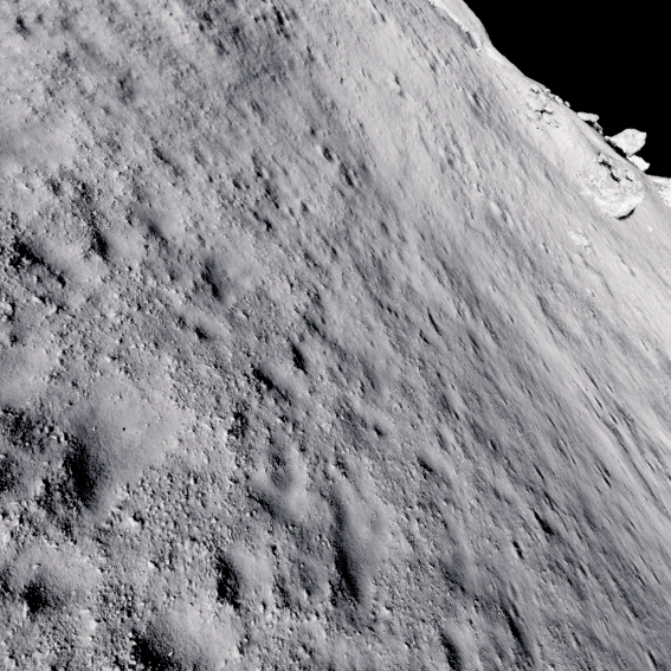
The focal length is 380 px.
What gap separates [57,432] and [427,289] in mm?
11094

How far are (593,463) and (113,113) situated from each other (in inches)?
694

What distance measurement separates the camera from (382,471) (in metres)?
7.55

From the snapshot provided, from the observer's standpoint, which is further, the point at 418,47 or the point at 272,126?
the point at 418,47

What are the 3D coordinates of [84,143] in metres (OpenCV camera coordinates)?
(-5.01, -3.83, 7.81)

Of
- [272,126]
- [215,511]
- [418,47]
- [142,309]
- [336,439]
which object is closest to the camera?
[215,511]

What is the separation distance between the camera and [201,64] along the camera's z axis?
463 inches

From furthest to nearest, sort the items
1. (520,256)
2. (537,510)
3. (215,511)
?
(520,256) > (537,510) > (215,511)

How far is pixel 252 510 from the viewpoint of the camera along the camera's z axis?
18.6 feet

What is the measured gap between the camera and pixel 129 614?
4293 mm

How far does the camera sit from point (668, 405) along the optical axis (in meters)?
20.2

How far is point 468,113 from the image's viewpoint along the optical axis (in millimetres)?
27522

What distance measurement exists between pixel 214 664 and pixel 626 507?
1431cm

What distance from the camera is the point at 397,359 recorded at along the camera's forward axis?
997 centimetres

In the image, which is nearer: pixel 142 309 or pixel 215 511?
pixel 215 511

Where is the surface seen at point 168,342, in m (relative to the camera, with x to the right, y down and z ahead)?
(-2.82, 0.13, 6.47)

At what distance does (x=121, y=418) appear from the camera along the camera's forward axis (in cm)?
541

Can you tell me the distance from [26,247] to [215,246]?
326 cm

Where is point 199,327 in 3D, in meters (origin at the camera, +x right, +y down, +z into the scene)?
(-2.48, -0.14, 6.99)

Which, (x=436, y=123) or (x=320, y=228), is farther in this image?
(x=436, y=123)

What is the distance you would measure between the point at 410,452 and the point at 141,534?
540 centimetres

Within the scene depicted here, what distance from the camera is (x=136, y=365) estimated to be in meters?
5.96

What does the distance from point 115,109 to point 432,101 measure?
21662 millimetres
